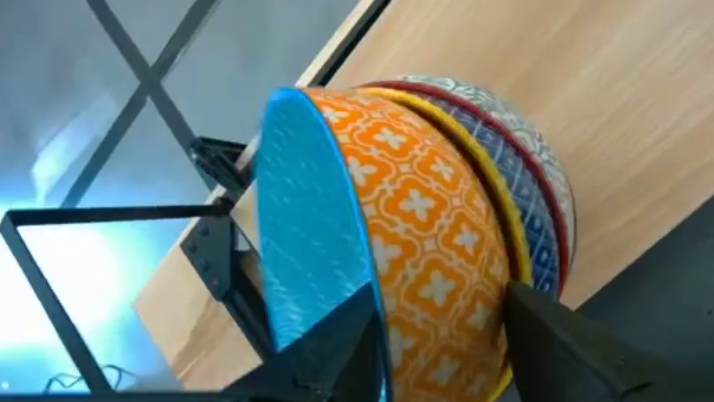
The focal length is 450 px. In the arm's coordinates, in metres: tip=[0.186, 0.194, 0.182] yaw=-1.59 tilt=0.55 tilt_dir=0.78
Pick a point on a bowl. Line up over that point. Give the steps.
Bowl: pixel (403, 231)
Going straight down, the gripper lands at: (446, 299)
Gap right in the picture: about 0.000 m
Gap up in the picture: about 0.017 m
Picture right, in the arm's axes = (cos(yaw), sin(yaw)) = (cos(-1.59), sin(-1.59)) = (-0.019, -1.000)
Picture up, in the arm's axes = (-sin(yaw), cos(yaw)) = (1.000, -0.019)
Move = gap right * picture right + gap up * picture up = 0.000 * (-0.019, -1.000) + 0.017 * (1.000, -0.019) = (0.017, 0.000) m
New position = tip + move = (0.186, 0.194) + (0.017, 0.000) = (0.203, 0.194) m
Distance to move = sqrt(0.017^2 + 0.000^2) = 0.017 m
Lined up before moving (within 0.02 m)? 0.017 < 0.02, so yes
